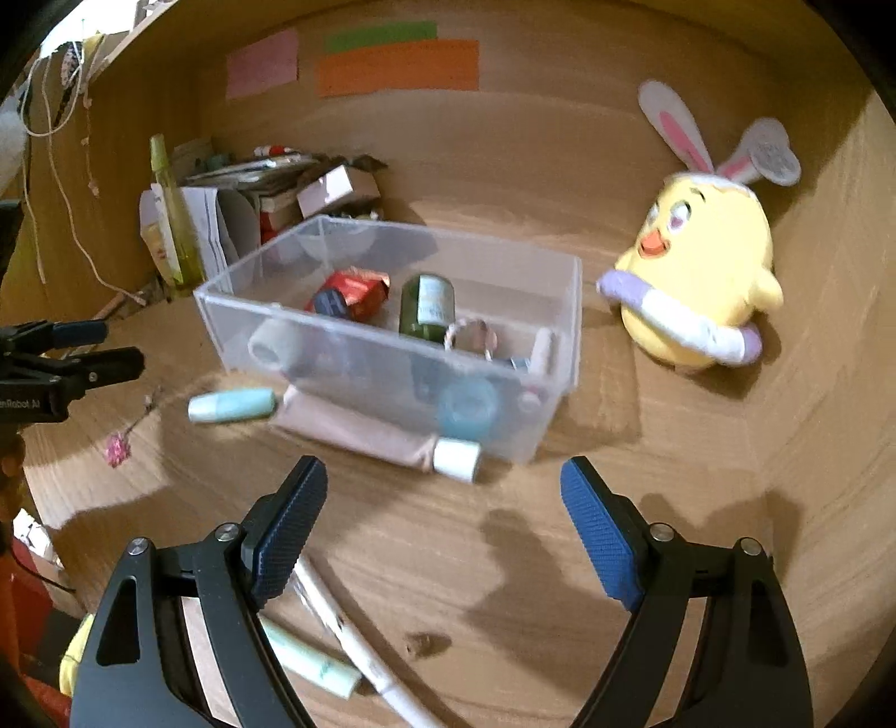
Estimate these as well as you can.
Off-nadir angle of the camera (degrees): 49°
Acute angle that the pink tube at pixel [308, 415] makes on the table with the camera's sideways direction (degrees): 19°
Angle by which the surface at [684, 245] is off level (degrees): 66°
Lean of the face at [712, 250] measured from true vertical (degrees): 26°
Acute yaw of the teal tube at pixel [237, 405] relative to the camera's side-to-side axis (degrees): 10°
